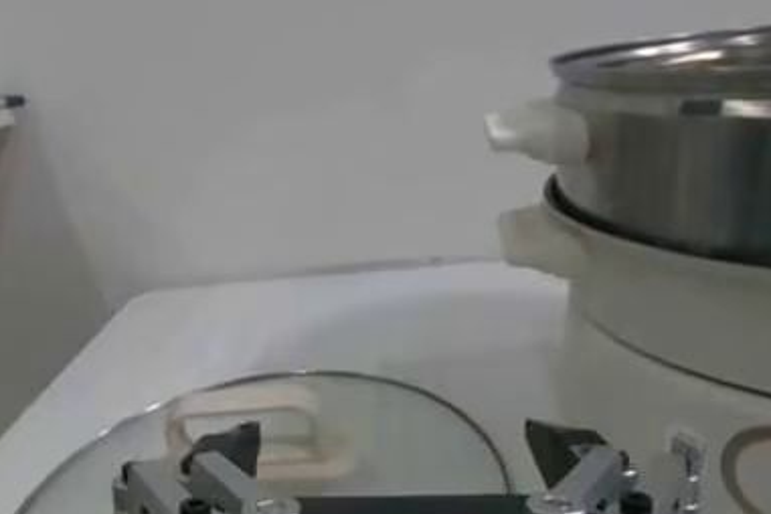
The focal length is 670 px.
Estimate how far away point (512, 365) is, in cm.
50.1
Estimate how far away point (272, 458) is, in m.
0.364
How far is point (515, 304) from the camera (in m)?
0.602
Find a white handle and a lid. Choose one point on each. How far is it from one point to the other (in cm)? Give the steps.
White handle: at (541, 130), depth ≈ 32.2 cm
Lid: at (383, 454), depth ≈ 41.4 cm
Difference in the image plane ≈ 19.5 cm
Depth difference = 41.4 - 32.2 = 9.2 cm
Straight-line distance = √(difference in the image plane² + depth difference²) = √(19.5² + 9.2²) = 21.6 cm
